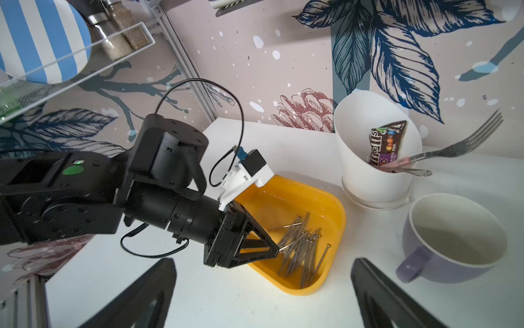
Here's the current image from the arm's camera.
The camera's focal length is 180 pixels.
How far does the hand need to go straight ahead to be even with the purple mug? 0.124 meters
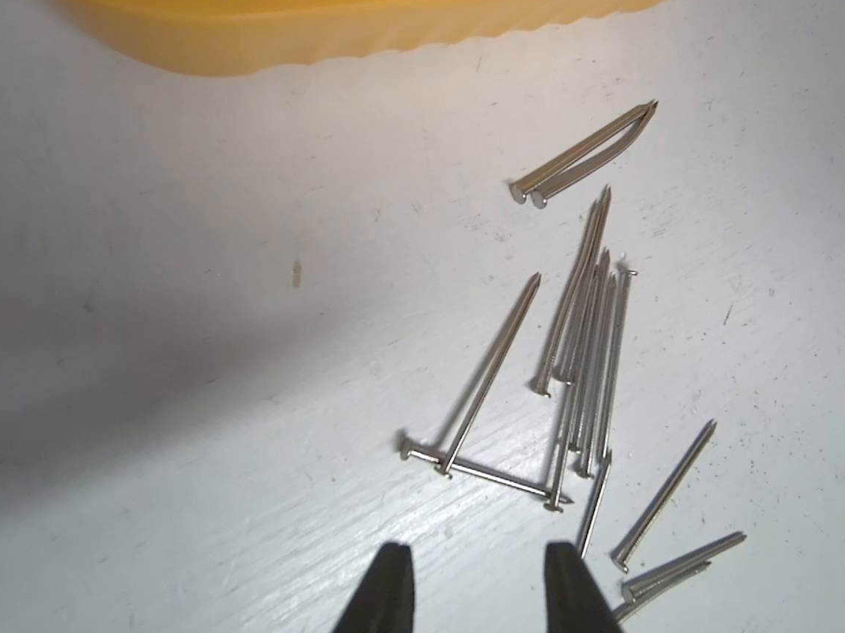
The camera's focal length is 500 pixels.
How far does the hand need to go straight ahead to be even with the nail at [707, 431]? 0.110 meters
